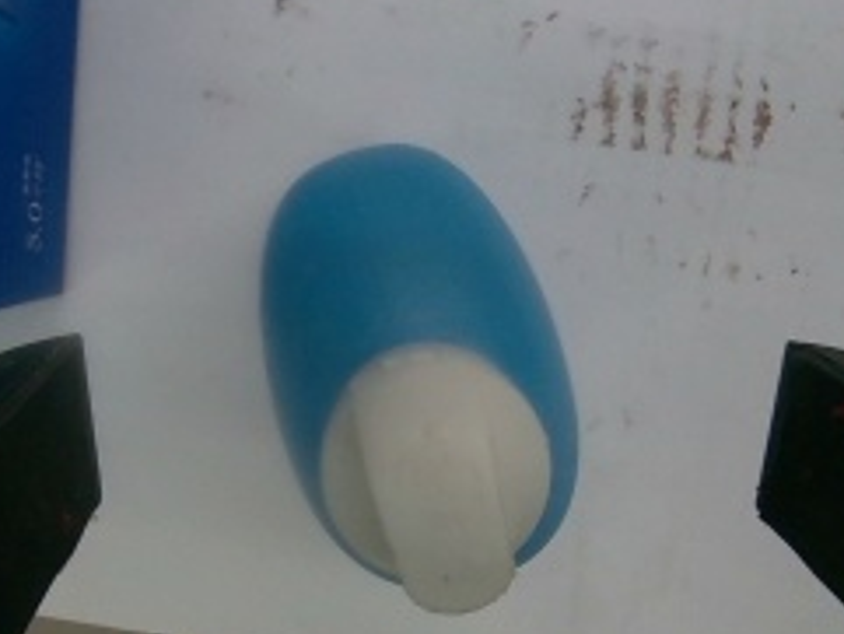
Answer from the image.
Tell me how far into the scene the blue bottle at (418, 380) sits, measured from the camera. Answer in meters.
The depth is 0.106m.
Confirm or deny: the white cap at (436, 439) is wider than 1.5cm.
Yes.
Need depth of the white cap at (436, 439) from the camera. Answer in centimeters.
Depth: 9.9cm.
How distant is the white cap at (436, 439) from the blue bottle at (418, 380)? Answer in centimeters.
Just about 1.0cm.
